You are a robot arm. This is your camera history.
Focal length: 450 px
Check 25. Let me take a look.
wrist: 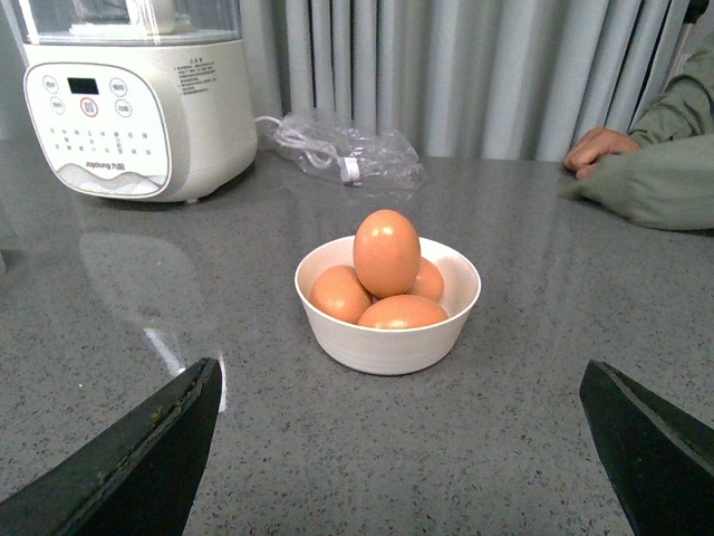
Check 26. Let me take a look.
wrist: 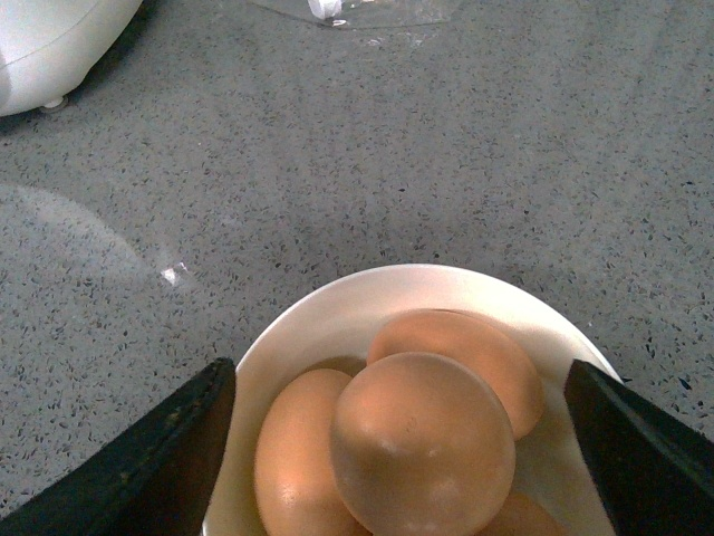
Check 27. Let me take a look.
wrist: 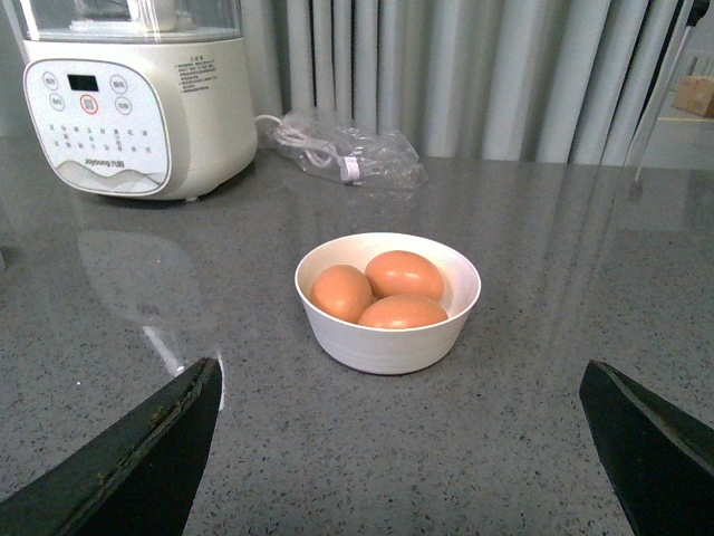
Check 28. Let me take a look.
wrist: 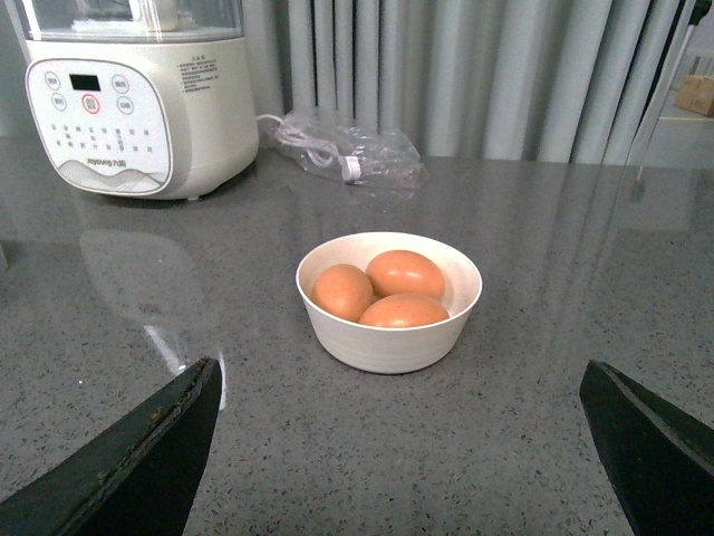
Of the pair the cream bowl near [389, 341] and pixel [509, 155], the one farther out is pixel [509, 155].
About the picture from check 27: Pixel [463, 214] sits 489 mm from the camera.
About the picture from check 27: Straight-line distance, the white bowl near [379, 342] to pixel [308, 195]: 324 mm.
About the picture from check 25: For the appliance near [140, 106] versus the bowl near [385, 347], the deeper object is the appliance.
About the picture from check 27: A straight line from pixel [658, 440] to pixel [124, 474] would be 89 mm long.
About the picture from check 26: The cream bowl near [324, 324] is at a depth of 142 mm.
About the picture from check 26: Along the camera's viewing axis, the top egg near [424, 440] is 83 mm out.
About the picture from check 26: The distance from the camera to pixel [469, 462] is 84 mm.
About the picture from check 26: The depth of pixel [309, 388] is 133 mm.
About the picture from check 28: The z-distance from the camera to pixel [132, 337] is 297 mm.
